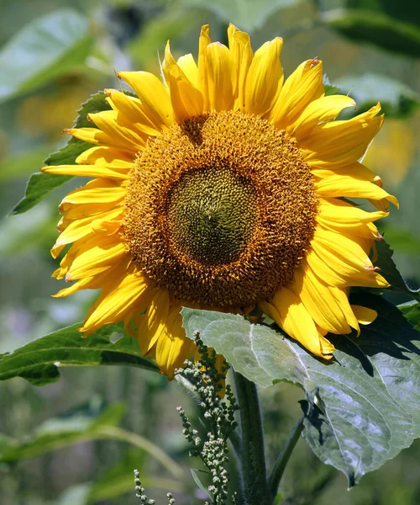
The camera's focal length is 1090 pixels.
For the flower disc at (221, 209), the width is 11.4cm.
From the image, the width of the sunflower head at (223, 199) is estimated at 19.1cm.
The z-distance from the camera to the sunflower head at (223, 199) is 65.1cm.
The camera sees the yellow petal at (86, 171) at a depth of 64.8cm.
